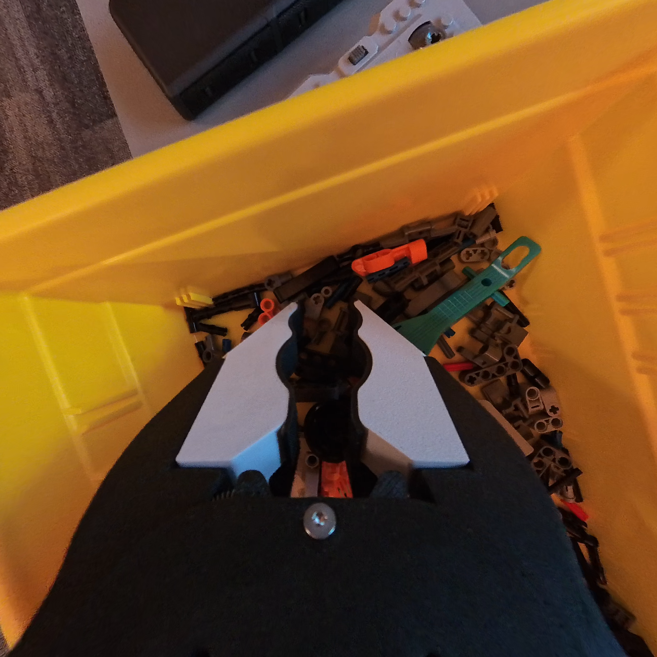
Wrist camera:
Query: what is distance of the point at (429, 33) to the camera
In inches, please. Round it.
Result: 4 inches
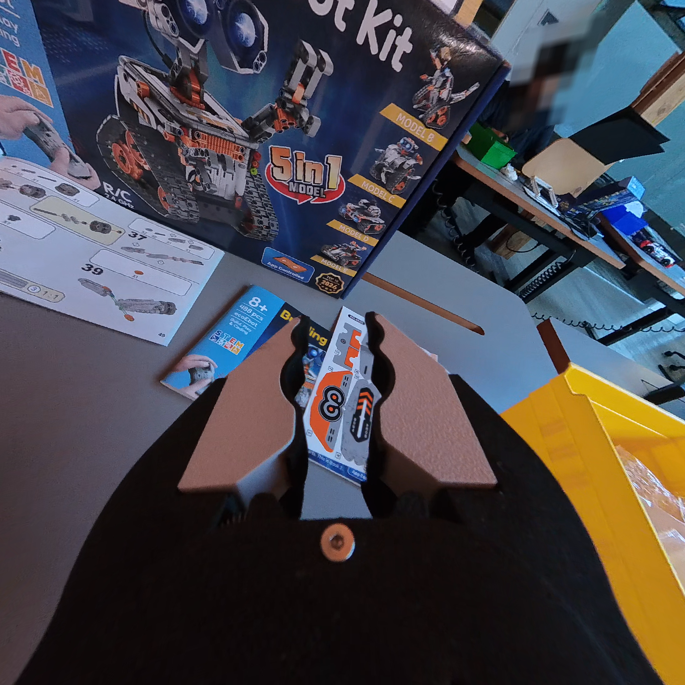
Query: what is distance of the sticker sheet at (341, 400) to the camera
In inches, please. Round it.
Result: 10 inches
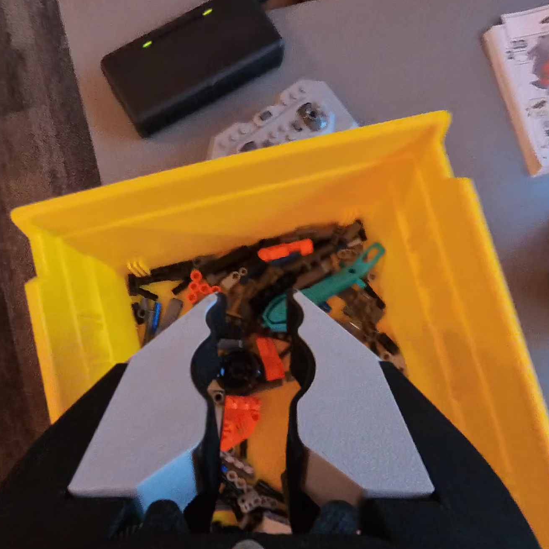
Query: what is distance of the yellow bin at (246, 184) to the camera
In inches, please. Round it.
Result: 7 inches
